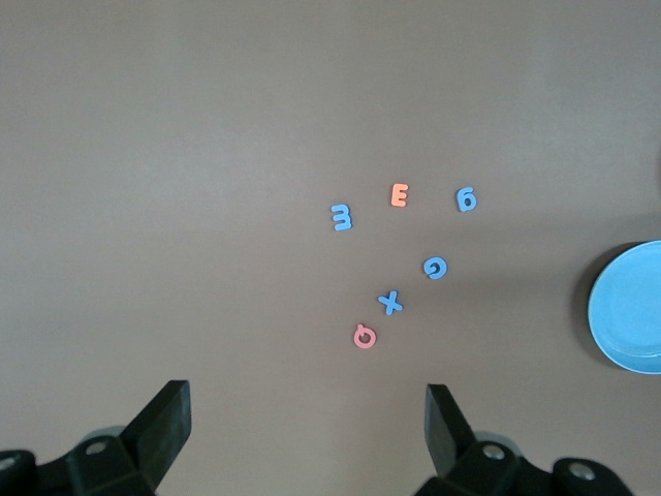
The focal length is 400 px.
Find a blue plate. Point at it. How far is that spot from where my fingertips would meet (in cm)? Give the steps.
Where the fingertips would meet: at (308, 403), depth: about 16.4 cm
Blue plate: at (625, 297), depth: about 58.6 cm
Forward = object depth - fingertip depth = 58.6 - 16.4 = 42.2 cm
Right of the fingertips: about 44.1 cm
Down from the fingertips: about 0.4 cm
Distance = sqrt(forward^2 + right^2 + down^2) = sqrt(42.2^2 + 44.1^2 + 0.4^2) = 61.0 cm
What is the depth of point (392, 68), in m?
0.563
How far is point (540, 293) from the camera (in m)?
0.596
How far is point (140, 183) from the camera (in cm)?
60.3
